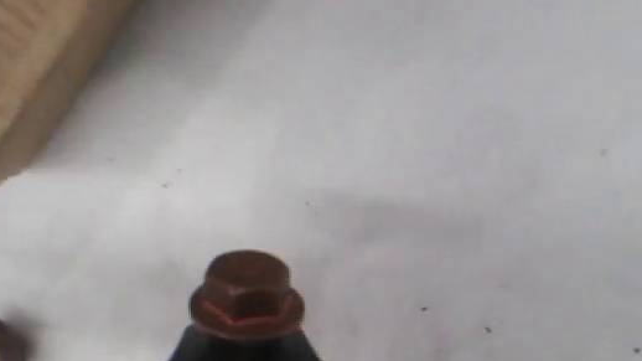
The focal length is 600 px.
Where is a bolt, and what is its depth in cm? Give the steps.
Location: (247, 302)
Endpoints: (192, 296), (299, 296)
Apparent size = 299 - 192 = 107 px
True size ≈ 1.9 cm
Depth = focal length * true size / apparent size = 600 * 1.9 / 107 = 10.7 cm
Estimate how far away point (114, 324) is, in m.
0.160
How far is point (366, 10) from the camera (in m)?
0.139
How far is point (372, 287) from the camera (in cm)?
15.6
